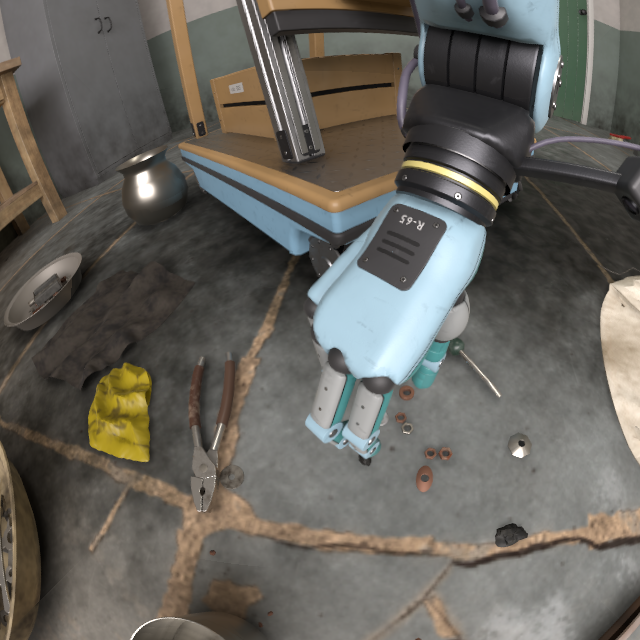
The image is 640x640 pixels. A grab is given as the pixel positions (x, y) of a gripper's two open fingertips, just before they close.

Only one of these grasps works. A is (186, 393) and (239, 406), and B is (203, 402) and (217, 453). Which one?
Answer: A

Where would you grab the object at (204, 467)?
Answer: [[182, 428], [239, 425]]

